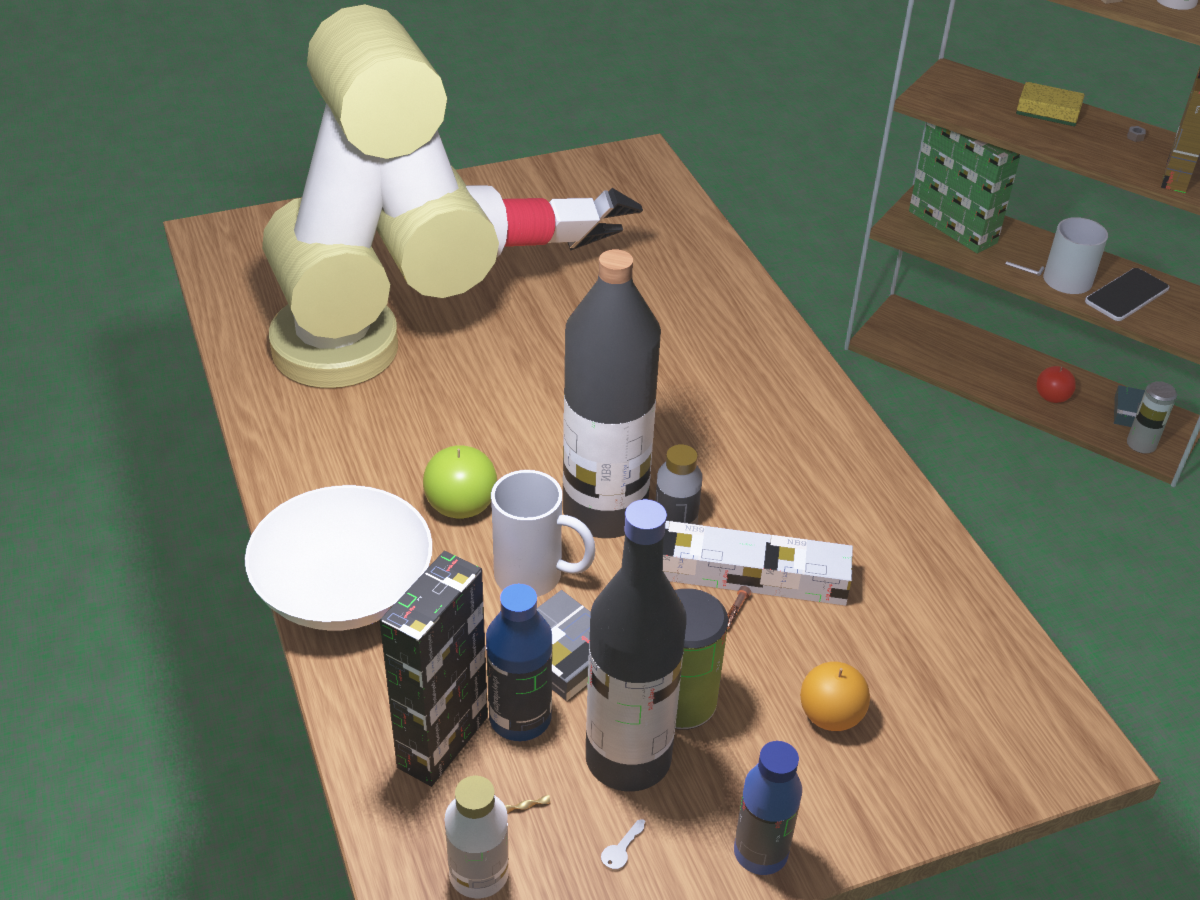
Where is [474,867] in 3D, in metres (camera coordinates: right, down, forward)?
(-0.098, 0.326, 1.127)

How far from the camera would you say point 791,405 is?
1609 millimetres

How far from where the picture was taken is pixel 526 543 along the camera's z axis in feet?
4.39

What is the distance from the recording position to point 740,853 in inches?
46.43

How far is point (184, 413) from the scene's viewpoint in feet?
8.69

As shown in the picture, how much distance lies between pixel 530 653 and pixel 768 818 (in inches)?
9.20

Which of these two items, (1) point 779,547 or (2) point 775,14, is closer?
(1) point 779,547

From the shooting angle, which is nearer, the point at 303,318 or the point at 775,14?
the point at 303,318

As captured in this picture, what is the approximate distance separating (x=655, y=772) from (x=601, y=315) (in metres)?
0.40

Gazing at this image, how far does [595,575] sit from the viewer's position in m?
1.42

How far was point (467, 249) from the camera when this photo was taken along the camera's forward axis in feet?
5.01

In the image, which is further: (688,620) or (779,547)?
(779,547)

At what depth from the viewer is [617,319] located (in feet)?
4.21

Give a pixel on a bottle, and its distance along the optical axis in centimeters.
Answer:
(519, 666), 119.9 centimeters

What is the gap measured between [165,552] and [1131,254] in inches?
81.92

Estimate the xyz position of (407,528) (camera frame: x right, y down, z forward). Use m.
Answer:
(-0.188, 0.077, 1.408)

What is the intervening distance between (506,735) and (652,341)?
374 millimetres

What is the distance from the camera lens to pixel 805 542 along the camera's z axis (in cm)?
140.5
